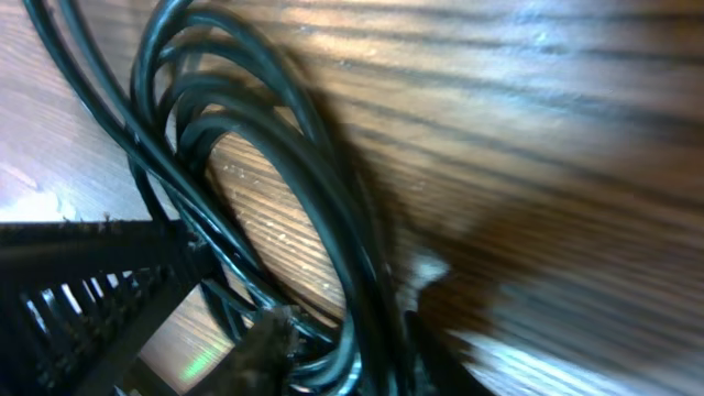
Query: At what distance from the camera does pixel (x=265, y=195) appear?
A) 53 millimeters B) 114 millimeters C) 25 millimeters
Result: B)
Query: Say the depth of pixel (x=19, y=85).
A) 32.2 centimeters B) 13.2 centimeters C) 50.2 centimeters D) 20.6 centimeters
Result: D)
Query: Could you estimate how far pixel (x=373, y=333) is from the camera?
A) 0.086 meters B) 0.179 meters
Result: A)
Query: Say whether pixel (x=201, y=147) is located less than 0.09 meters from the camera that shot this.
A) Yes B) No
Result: B)
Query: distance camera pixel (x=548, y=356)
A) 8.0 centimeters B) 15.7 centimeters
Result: A)
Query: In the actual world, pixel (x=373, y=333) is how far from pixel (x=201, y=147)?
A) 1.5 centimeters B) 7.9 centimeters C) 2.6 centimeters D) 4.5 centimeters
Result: B)
